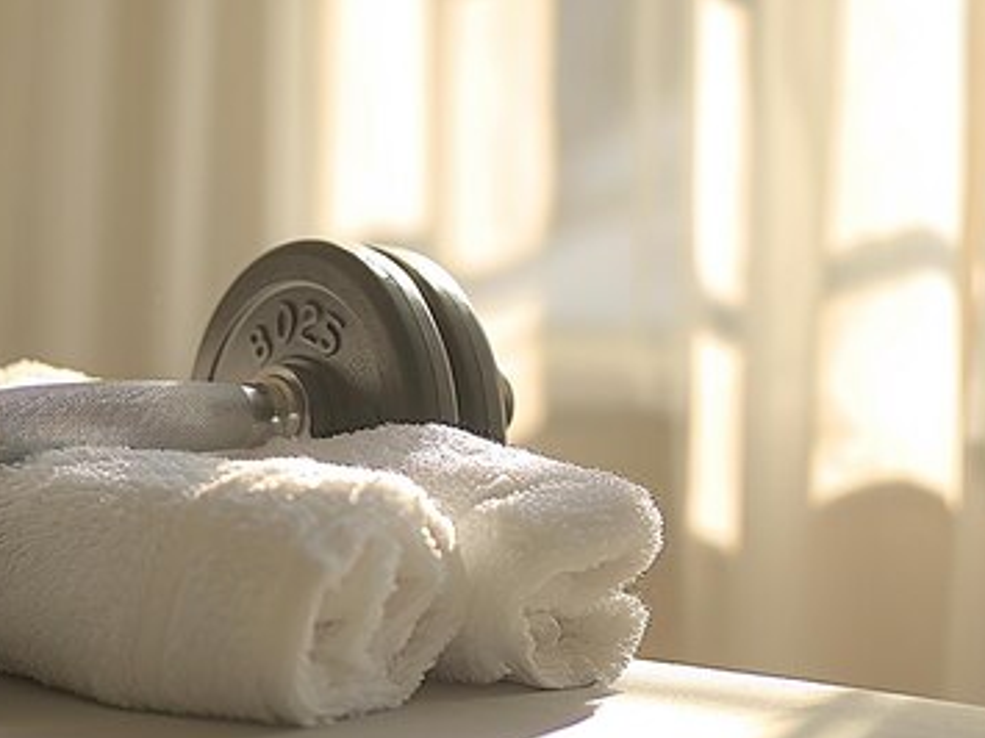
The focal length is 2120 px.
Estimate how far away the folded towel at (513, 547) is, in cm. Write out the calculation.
Endpoints: (265, 452), (654, 562)
Real size ≈ 20.4 cm
Size in pixels = sqrt((654 - 265)^2 + (562 - 452)^2) = 404 px
Distance = focal length * real size / size in pixels = 2120 * 20.4 / 404 = 107.0 cm
